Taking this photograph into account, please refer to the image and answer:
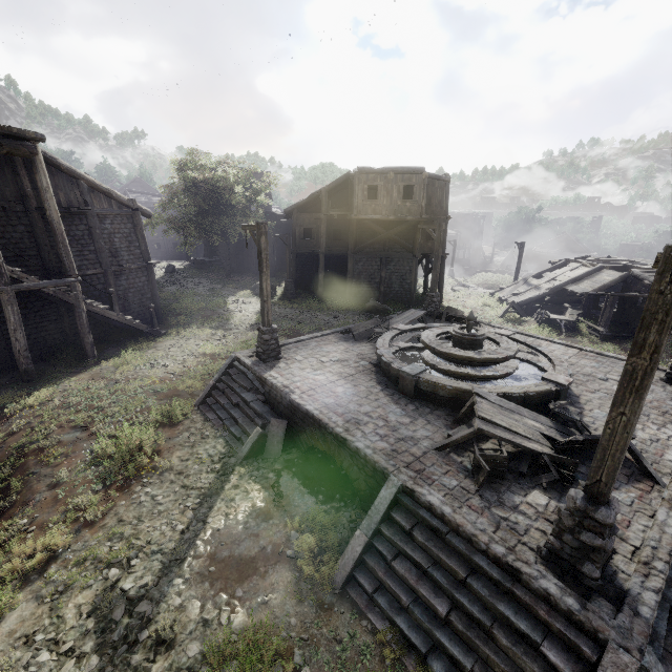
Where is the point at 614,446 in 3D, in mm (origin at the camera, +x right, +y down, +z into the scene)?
(3756, 1493, 4527)

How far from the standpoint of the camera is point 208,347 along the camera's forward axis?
16797 mm

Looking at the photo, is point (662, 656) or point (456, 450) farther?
point (456, 450)

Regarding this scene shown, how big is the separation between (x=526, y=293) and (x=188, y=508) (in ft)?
88.6

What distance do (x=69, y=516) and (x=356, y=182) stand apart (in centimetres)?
2186

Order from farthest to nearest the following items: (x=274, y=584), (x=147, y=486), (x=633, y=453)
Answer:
(x=147, y=486)
(x=633, y=453)
(x=274, y=584)

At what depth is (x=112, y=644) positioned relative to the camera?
17.8ft

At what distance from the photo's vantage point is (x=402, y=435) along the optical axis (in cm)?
828

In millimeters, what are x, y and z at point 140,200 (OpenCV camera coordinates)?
(-33949, -23573, 58250)

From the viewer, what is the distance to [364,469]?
7.59m

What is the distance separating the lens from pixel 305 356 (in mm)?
12789

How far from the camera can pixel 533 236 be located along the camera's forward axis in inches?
2756

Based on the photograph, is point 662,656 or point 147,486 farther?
point 147,486

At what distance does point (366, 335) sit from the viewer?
584 inches

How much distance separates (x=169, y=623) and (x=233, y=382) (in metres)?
7.05

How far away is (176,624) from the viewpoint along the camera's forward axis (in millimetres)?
5703

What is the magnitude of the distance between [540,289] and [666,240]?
49543 mm

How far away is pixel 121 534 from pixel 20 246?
1420cm

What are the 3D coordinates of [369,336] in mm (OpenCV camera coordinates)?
(1466, 23, 14891)

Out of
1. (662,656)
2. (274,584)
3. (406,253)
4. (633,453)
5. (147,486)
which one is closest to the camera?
(662,656)

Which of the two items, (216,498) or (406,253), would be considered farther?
(406,253)

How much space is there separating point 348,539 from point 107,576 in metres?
4.71

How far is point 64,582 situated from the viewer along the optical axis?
6.31 metres
